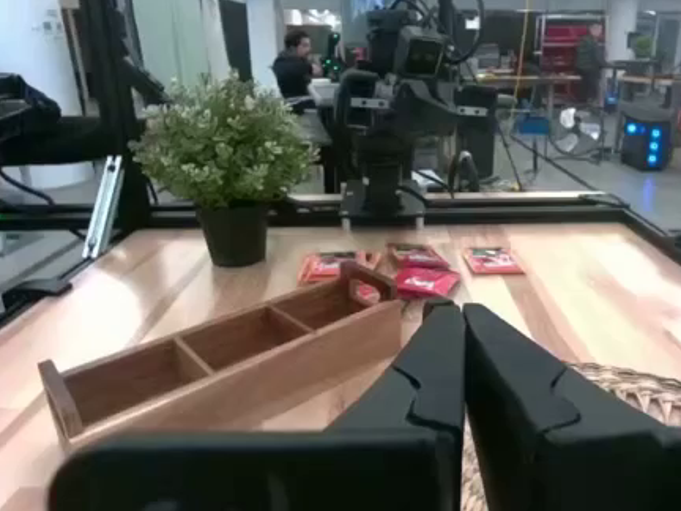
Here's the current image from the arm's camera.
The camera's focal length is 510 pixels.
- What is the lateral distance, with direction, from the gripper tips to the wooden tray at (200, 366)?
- left 15.7 cm
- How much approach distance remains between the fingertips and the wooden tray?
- 20.2 cm
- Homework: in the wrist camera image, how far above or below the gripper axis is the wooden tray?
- down 15.5 cm
